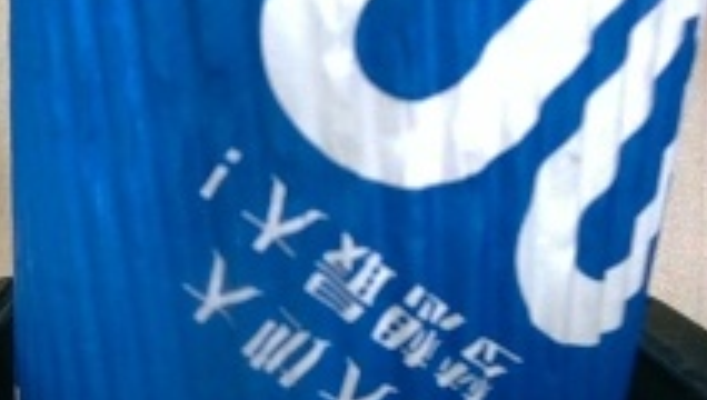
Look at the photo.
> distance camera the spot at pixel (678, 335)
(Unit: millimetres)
80mm
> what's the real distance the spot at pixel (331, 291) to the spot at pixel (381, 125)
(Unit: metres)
0.013m
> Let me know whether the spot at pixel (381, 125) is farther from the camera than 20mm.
yes
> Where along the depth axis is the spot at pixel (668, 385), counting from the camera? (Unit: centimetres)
7.5cm
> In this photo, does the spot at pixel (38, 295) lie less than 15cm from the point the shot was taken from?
yes
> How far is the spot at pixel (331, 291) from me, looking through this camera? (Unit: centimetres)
5.4cm
